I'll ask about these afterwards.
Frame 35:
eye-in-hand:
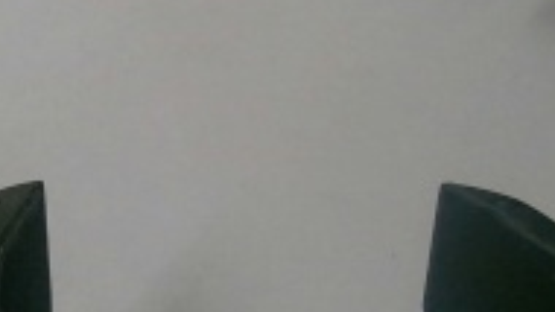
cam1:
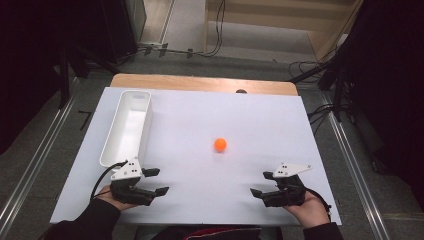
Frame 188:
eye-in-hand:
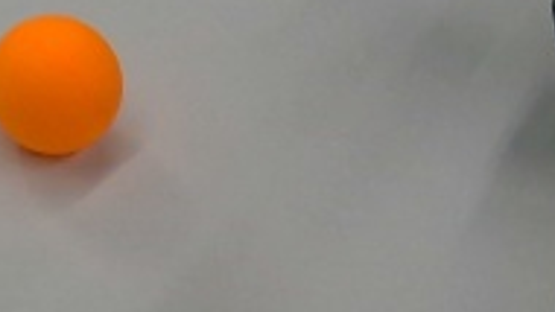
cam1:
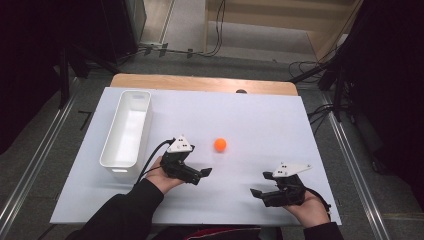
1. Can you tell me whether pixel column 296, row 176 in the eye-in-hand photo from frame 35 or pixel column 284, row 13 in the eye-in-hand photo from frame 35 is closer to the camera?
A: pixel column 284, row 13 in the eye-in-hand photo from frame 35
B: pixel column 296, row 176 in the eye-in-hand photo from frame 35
B
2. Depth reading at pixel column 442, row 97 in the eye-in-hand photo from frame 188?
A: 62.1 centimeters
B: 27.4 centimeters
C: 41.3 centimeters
B
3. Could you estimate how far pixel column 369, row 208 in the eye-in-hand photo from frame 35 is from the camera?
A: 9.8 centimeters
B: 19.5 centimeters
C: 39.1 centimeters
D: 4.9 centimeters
B
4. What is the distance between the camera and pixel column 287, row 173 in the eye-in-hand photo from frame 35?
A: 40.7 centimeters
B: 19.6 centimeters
B
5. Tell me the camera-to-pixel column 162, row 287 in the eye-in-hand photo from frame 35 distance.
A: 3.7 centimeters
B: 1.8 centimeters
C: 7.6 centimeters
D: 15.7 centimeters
D
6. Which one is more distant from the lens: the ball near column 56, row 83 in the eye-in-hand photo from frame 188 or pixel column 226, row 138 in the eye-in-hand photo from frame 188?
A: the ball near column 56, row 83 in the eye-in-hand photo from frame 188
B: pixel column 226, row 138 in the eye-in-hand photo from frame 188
B
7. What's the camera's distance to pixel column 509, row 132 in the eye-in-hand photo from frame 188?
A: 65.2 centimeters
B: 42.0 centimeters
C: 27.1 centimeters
C
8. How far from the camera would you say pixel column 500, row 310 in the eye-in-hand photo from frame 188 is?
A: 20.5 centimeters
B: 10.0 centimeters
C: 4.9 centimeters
A
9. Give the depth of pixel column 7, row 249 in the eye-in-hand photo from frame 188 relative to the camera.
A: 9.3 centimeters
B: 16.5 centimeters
B
